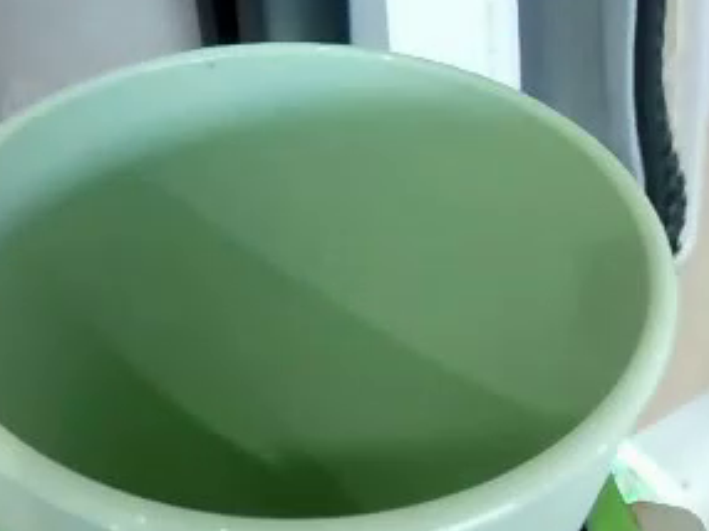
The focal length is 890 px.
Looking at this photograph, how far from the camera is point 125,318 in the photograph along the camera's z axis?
0.132 metres

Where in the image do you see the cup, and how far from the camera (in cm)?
(296, 333), 14.6 cm

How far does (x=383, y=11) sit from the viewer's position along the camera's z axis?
0.818 ft

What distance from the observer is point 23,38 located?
0.267m

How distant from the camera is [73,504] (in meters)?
0.071

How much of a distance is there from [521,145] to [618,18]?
0.171 metres

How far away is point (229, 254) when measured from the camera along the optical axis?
137 millimetres

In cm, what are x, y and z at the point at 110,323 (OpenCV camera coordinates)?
(-3.6, 0.9, 13.0)

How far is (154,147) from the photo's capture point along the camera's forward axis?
122mm

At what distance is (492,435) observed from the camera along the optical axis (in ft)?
0.448

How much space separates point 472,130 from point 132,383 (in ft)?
0.216

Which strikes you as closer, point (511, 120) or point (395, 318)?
point (511, 120)

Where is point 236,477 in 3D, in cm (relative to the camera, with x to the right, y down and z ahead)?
(-2.1, 3.9, 15.9)

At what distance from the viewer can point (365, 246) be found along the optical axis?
0.448ft

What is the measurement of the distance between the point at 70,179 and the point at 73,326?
0.073 feet

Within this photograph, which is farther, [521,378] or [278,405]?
[278,405]

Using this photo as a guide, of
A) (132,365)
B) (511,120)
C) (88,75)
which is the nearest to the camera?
(511,120)

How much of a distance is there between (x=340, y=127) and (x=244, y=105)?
1.4 centimetres
